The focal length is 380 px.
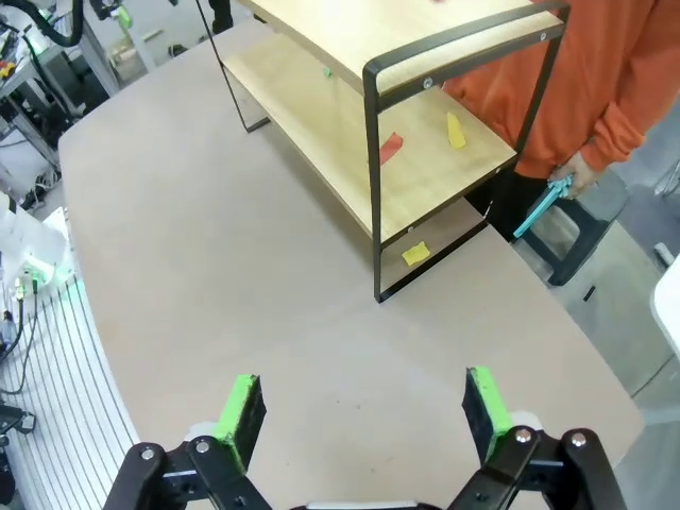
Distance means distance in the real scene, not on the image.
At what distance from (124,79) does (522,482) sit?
2.877 meters

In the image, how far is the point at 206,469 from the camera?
0.083 meters

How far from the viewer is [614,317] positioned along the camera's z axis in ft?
4.035

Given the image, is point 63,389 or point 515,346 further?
point 63,389

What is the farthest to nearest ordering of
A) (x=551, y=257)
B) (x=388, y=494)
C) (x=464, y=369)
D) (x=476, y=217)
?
(x=551, y=257) > (x=476, y=217) > (x=464, y=369) > (x=388, y=494)

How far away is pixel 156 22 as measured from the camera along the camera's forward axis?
2.187 meters

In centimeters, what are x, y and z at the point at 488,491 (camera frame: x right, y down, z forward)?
(3.5, 5.3, 7.3)

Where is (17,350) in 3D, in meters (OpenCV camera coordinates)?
(-0.781, 0.210, 0.679)

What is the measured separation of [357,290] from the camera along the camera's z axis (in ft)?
1.686

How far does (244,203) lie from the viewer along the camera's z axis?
592 mm

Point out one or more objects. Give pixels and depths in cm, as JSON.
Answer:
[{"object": "shelf", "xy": [405, 118], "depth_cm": 42.5}]

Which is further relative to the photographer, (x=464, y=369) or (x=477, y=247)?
(x=477, y=247)

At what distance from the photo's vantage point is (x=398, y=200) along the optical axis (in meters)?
0.377

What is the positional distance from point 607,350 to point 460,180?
1273 millimetres

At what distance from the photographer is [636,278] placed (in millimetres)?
1277

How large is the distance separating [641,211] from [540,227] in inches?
26.85

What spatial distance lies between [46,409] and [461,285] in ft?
2.822

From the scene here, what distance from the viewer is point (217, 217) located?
0.588 metres
